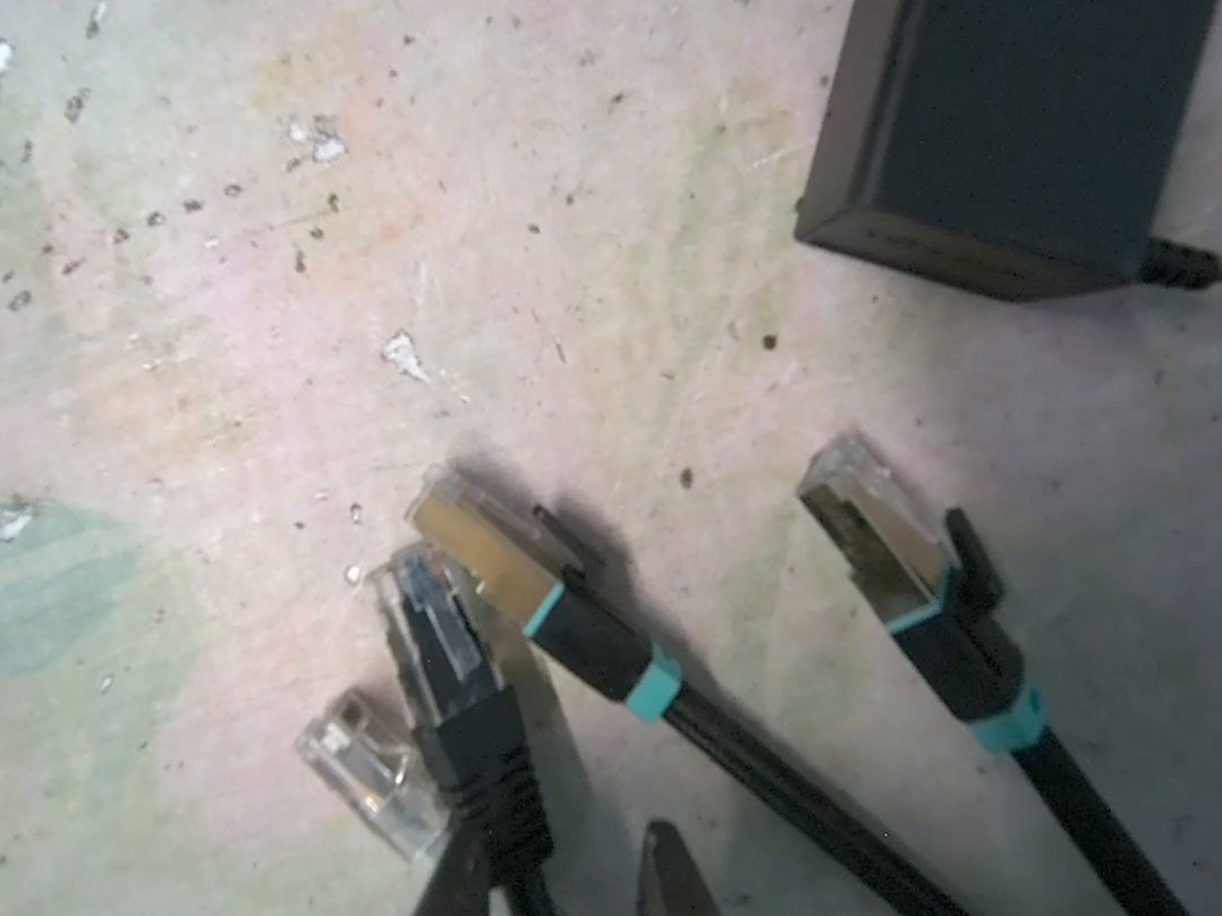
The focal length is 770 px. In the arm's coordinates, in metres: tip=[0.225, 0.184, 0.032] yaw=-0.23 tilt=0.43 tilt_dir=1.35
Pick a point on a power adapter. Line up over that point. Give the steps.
Power adapter: pixel (1025, 23)
Going straight down, the gripper lands at: (544, 820)
Offset right in the picture ≈ 0.053 m
Offset up in the picture ≈ 0.093 m
Picture right, in the arm's axes = (cos(yaw), sin(yaw)) = (cos(-0.23), sin(-0.23)) = (0.974, -0.228)
Picture up, in the arm's axes = (-sin(yaw), cos(yaw)) = (0.228, 0.974)
Move = offset right × picture right + offset up × picture up = 0.053 × (0.974, -0.228) + 0.093 × (0.228, 0.974) = (0.073, 0.078) m
Target = tip + move = (0.225, 0.184) + (0.073, 0.078) = (0.298, 0.262) m
Length of the move = √(0.073² + 0.078²) = 0.107 m
Lined up before moving (within 0.02 m)? 0.107 ≥ 0.02, so no
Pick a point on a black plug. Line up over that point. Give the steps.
Black plug: pixel (441, 646)
Going straight down, the gripper lands at: (544, 820)
Offset right in the picture ≈ -0.013 m
Offset up in the picture ≈ 0.023 m
Picture right, in the arm's axes = (cos(yaw), sin(yaw)) = (cos(-0.23), sin(-0.23)) = (0.974, -0.228)
Picture up, in the arm's axes = (-sin(yaw), cos(yaw)) = (0.228, 0.974)
Move = offset right × picture right + offset up × picture up = -0.013 × (0.974, -0.228) + 0.023 × (0.228, 0.974) = (-0.007, 0.025) m
Target = tip + move = (0.225, 0.184) + (-0.007, 0.025) = (0.218, 0.209) m
Length of the move = √((-0.007)² + 0.025²) = 0.026 m
Lined up before moving (within 0.02 m)? 0.026 ≥ 0.02, so no
